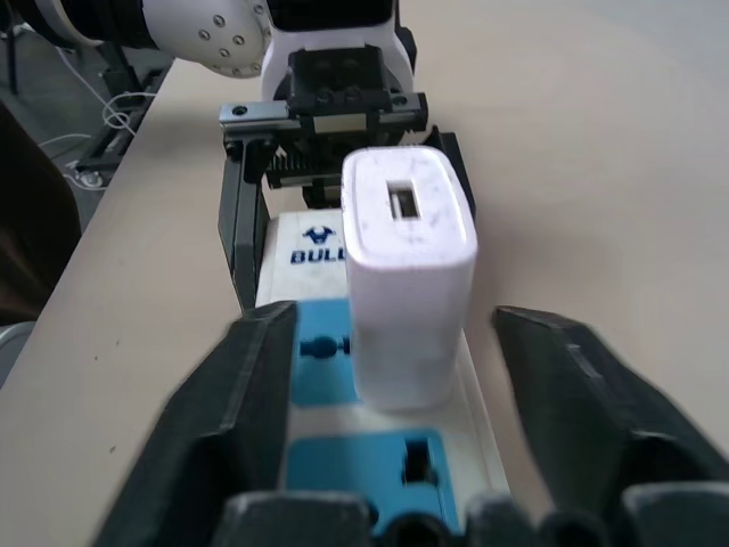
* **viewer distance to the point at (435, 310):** 8.6 centimetres
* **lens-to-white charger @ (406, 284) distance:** 8.2 centimetres
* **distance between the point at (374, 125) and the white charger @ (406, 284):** 9.8 centimetres
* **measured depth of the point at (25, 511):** 12.1 centimetres
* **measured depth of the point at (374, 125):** 16.3 centimetres
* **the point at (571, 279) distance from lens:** 17.3 centimetres
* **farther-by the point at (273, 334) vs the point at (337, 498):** 3.2 centimetres
